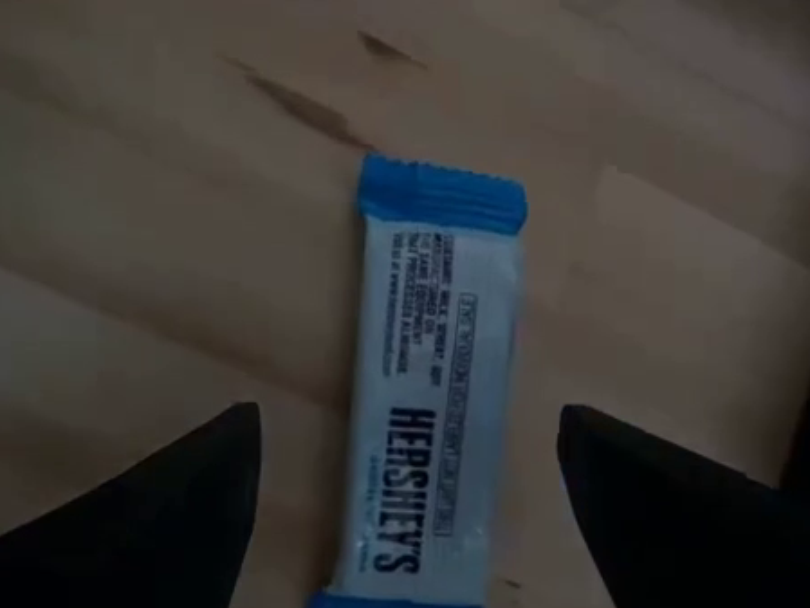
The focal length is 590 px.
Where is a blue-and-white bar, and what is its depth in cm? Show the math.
Pixel: (432, 377)
Edge pixels: (352, 398), (504, 417)
Apparent size = sqrt((504 - 352)^2 + (417 - 398)^2) = 153 px
Physical size: about 3.0 cm
Distance = focal length * physical size / apparent size = 590 * 3.0 / 153 = 11.6 cm
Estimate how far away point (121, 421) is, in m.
0.104
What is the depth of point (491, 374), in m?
0.113
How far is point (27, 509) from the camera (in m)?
0.100
